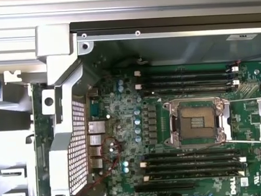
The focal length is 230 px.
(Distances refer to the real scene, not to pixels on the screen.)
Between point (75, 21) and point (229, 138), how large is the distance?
0.313m

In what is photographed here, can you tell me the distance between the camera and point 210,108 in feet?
1.154

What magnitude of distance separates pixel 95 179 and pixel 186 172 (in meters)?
0.137

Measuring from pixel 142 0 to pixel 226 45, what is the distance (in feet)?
0.609

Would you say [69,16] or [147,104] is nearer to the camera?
[147,104]

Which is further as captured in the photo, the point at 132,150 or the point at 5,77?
the point at 132,150

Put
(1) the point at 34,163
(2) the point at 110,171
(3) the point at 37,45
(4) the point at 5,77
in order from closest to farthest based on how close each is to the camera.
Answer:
1. (3) the point at 37,45
2. (4) the point at 5,77
3. (1) the point at 34,163
4. (2) the point at 110,171

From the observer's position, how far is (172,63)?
0.359 metres

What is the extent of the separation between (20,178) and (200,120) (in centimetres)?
29.8

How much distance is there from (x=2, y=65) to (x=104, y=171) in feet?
0.812

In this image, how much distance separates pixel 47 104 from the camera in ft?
0.787

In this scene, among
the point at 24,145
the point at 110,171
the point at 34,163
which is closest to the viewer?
the point at 34,163

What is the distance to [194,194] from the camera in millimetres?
341

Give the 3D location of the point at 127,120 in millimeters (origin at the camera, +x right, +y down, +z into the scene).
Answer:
(-4, 35, 363)

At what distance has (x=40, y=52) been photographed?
8.94 inches

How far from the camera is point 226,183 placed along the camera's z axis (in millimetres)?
340

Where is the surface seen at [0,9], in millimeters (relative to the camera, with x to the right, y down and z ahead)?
(-221, -150, 421)

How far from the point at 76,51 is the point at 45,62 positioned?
0.039 metres

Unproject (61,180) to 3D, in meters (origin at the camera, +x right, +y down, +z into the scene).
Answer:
(-0.062, 0.074, 0.211)

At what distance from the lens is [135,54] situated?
299mm

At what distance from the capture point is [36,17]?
41.3 centimetres

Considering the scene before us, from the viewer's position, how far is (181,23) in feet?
0.709
